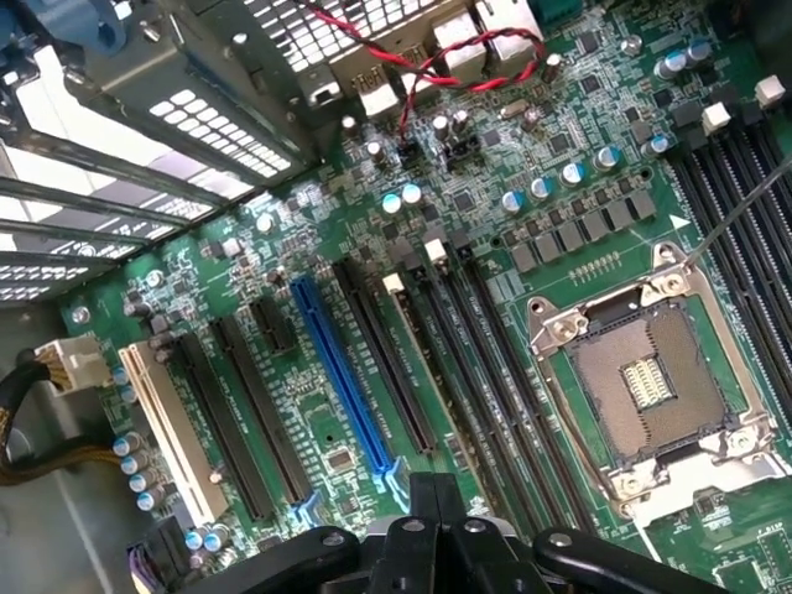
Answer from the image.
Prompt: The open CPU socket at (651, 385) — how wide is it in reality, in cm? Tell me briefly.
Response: Approximately 7.7 centimeters.

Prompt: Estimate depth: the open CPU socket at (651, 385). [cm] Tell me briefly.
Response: Estimated at 20.4 centimeters.

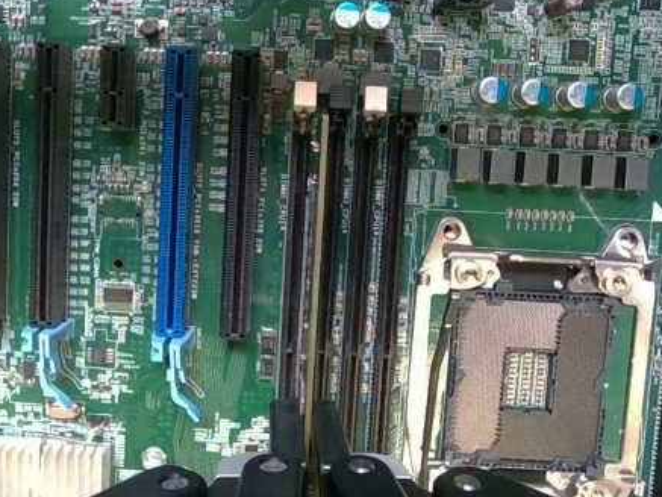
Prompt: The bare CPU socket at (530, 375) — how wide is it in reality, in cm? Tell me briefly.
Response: Approximately 5.0 centimeters.

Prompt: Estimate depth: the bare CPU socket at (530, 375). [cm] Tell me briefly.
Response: Estimated at 19.4 centimeters.

